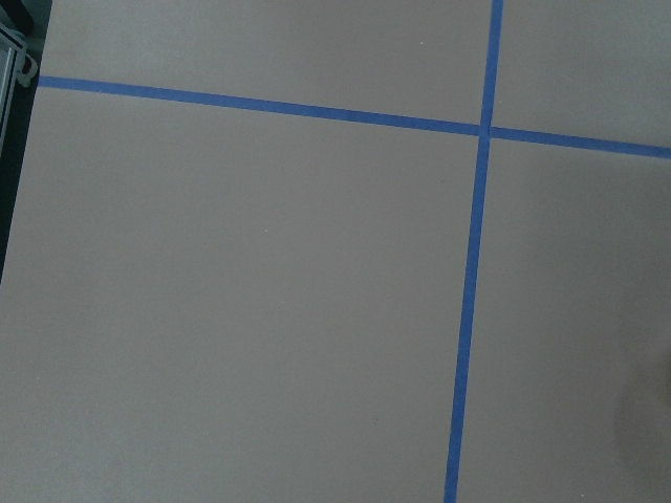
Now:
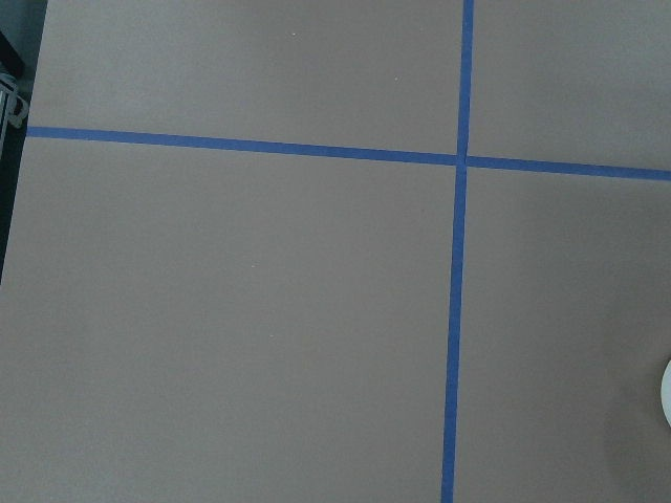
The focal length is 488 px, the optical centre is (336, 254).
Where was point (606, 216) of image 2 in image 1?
[630, 195]
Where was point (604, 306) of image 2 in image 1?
[621, 287]
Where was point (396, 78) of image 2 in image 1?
[422, 42]
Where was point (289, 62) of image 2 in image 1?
[311, 20]
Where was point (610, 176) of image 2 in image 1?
[637, 154]
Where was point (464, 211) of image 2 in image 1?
[485, 183]
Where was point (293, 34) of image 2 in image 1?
out of view
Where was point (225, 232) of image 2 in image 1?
[239, 193]
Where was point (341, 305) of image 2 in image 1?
[354, 273]
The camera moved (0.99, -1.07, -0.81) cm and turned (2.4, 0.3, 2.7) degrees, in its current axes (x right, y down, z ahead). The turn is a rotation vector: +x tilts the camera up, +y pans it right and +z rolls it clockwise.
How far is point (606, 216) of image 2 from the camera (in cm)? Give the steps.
In image 1: (630, 195)
Lens distortion: small
Without the rotation = (630, 195) rotated by (-2.4, -0.3, -2.7) degrees = (623, 202)
Parallax in x = 623 - 606 = 17 px
Pixels from centre = 623 - 336 = 287 px
Depth = (focal length * move right - pixels from centre * move ahead) / parallax = (488 * 0.99 - 287 * (-0.81)) / 17 = (483.12 - (-232.47)) / 17 = 715.59 / 17 = 42.1 cm
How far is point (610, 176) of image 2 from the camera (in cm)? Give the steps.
In image 1: (637, 154)
Lens distortion: small
Without the rotation = (637, 154) rotated by (-2.4, -0.3, -2.7) degrees = (627, 162)
Parallax in x = 627 - 610 = 17 px
Pixels from centre = 627 - 336 = 291 px
Depth = (focal length * move right - pixels from centre * move ahead) / parallax = (488 * 0.99 - 291 * (-0.81)) / 17 = (483.12 - (-235.71)) / 17 = 718.83 / 17 = 42.3 cm
